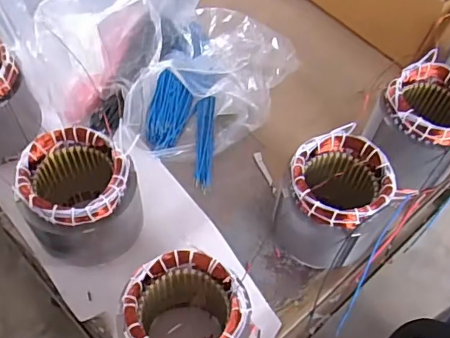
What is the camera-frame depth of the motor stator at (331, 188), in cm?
71.0
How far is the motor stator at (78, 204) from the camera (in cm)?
67.0
